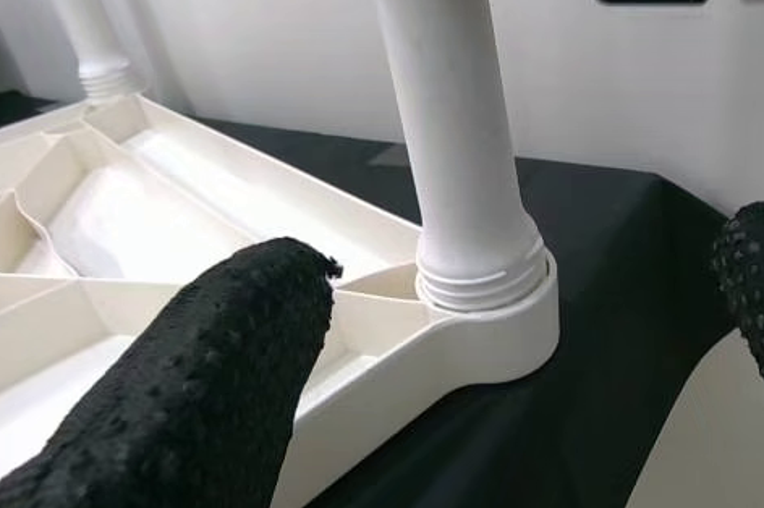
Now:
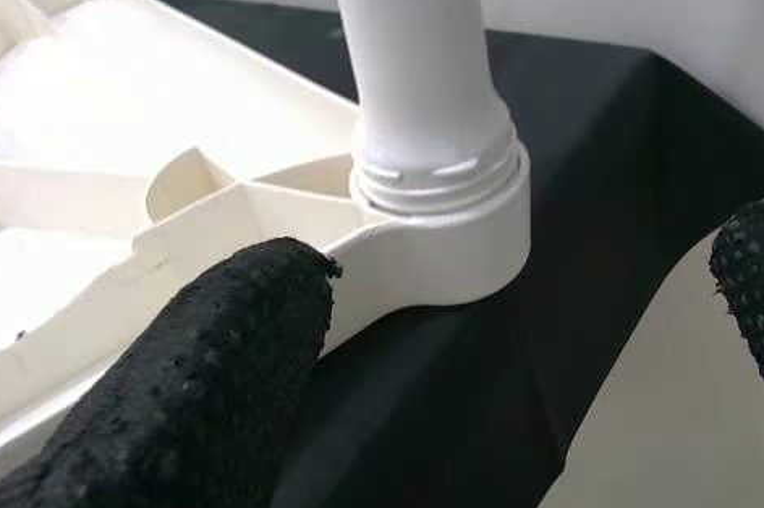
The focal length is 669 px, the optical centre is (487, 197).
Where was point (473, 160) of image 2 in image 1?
[512, 265]
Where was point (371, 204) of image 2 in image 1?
[435, 304]
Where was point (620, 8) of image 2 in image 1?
[619, 127]
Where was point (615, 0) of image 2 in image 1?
[615, 121]
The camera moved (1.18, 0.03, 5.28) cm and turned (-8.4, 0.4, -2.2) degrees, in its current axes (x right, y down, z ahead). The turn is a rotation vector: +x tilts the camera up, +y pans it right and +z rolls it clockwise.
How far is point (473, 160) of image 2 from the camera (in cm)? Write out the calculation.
Same point in image 1: (512, 265)
Lens distortion: small
Corrected for the turn = (512, 265) rotated by (8.4, -0.4, 2.2) degrees = (506, 168)
Parallax in x = 506 - 473 = 33 px
Pixels from centre = 506 - 487 = 19 px
Depth = (focal length * move right - pixels from centre * move ahead) / parallax = (669 * 1.18 - 19 * 5.28) / 33 = (789.42 - 100.32) / 33 = 689.1 / 33 = 20.9 cm
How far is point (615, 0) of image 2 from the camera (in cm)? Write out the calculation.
Same point in image 1: (615, 121)
Lens distortion: small
Corrected for the turn = (615, 121) rotated by (8.4, -0.4, 2.2) degrees = (618, 25)
Parallax in y = 25 - 0 = 25 px
Pixels from centre = 25 - 197 = -172 px
Depth = (focal length * move down - pixels from centre * move ahead) / parallax = (669 * 0.03 - (-172) * 5.28) / 25 = (20.07 - (-908.16)) / 25 = 928.23 / 25 = 37.1 cm
